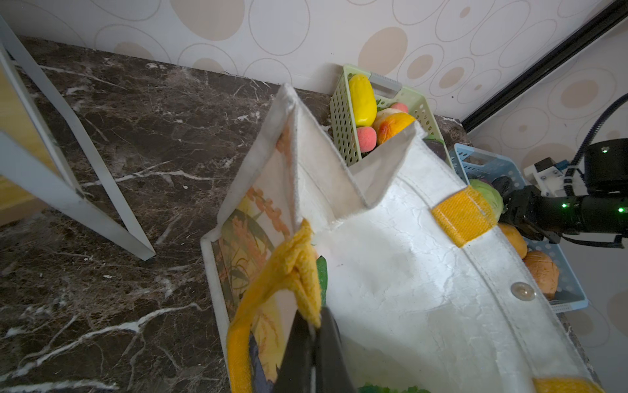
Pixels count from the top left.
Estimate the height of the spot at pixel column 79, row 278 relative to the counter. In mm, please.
0
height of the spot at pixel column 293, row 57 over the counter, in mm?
44
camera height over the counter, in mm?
306
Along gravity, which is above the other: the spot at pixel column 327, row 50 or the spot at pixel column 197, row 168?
spot at pixel column 327, row 50
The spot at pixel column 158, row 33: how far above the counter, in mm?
33
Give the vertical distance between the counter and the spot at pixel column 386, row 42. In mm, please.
117
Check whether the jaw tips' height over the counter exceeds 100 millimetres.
yes
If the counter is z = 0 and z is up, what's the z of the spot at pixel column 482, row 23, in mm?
203
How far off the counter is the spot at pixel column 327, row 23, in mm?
116
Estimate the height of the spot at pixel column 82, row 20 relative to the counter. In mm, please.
26
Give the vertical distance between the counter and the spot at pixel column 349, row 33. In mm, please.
112
